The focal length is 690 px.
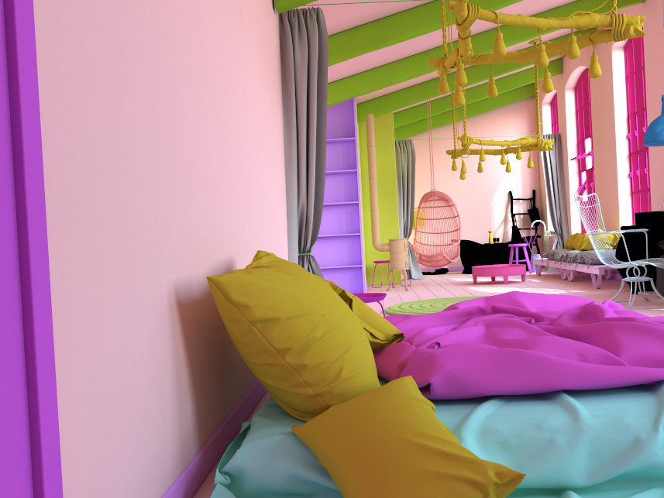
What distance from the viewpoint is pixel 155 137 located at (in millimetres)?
2209

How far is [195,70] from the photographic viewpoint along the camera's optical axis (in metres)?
2.78

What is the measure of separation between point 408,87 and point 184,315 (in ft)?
31.0

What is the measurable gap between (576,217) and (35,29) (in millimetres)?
12780

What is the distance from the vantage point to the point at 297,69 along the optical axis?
18.3ft

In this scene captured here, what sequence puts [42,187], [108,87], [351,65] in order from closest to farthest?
1. [42,187]
2. [108,87]
3. [351,65]

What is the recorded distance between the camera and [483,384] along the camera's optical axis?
2.49 meters

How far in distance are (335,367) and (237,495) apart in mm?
532

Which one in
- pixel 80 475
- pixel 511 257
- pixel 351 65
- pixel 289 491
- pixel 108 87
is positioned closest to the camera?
pixel 80 475

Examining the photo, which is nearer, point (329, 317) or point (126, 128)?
point (126, 128)

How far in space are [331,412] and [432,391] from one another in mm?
452

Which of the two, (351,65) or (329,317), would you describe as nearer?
(329,317)

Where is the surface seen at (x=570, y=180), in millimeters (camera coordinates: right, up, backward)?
(4581, 1309, -13056)

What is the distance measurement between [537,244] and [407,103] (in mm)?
5483

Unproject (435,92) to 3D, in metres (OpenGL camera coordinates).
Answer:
(1.69, 2.57, -11.23)

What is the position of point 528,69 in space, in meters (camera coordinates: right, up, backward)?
(3.79, 3.46, -13.11)

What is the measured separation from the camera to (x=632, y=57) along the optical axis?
1018 centimetres

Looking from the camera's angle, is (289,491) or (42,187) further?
(289,491)

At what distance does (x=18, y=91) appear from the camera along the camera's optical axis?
1355mm

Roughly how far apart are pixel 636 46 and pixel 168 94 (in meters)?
9.48

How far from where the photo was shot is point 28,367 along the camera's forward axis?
136 cm

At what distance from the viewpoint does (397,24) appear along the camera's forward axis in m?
7.23

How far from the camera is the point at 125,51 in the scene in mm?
1980
